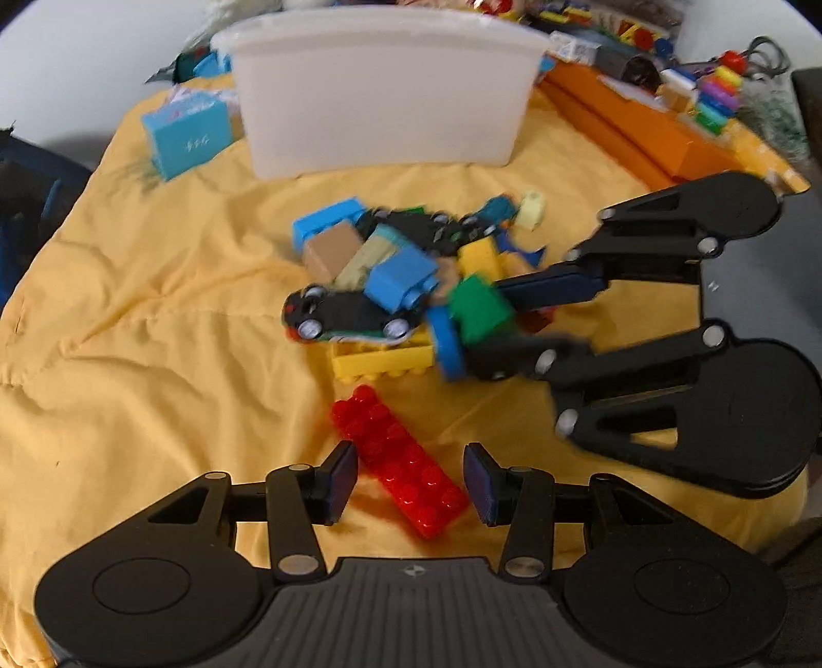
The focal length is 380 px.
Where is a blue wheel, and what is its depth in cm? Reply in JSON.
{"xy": [446, 341], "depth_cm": 17.6}
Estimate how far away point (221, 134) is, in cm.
30.2
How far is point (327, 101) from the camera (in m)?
0.239
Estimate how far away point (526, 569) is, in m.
0.060
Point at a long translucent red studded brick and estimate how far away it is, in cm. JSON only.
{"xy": [398, 460], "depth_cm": 15.7}
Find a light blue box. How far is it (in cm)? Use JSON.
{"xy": [187, 136], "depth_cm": 27.8}
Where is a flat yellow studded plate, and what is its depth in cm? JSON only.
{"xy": [379, 360], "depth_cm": 18.6}
